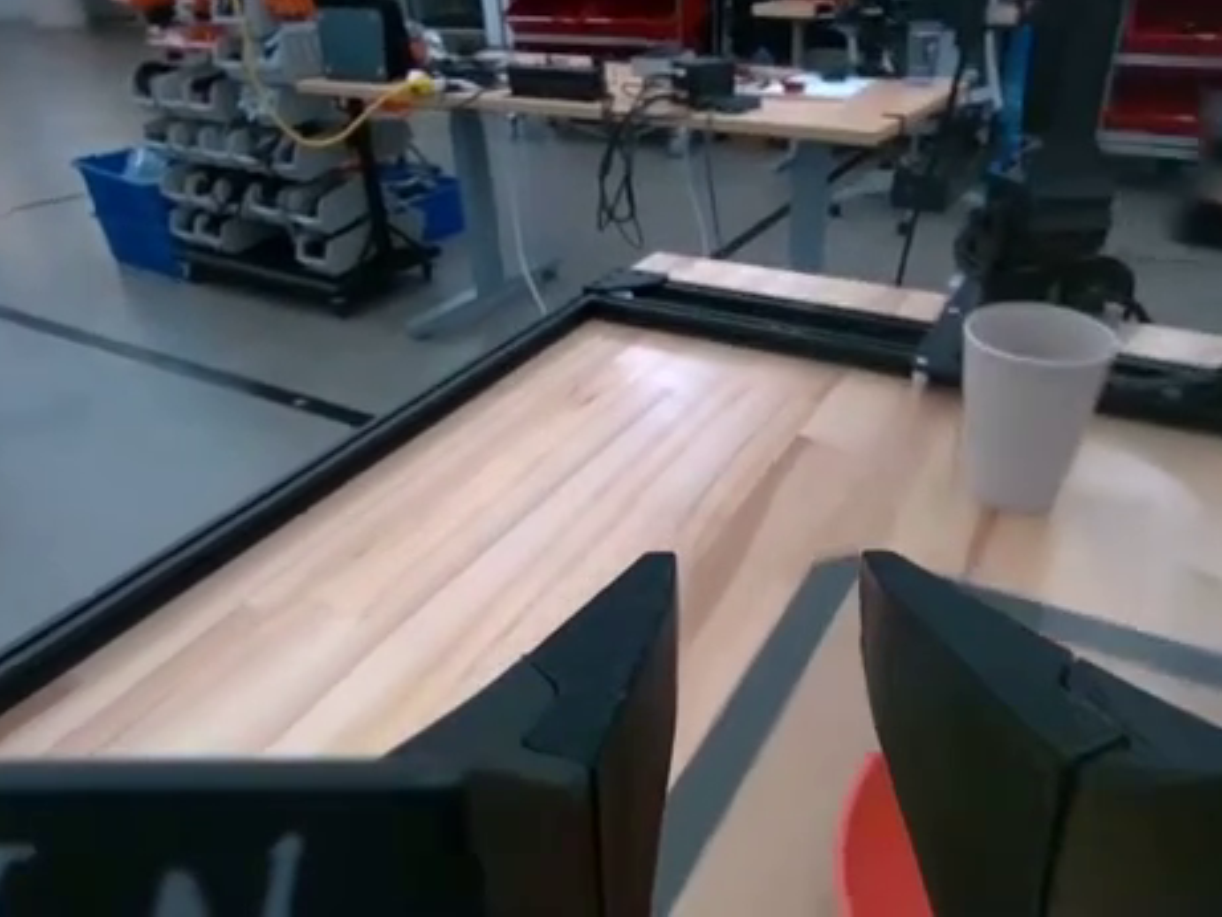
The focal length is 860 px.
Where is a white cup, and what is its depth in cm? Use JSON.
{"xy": [1011, 441], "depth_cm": 49.8}
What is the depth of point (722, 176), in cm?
388.4
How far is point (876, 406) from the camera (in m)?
0.65
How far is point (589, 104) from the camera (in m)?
2.09
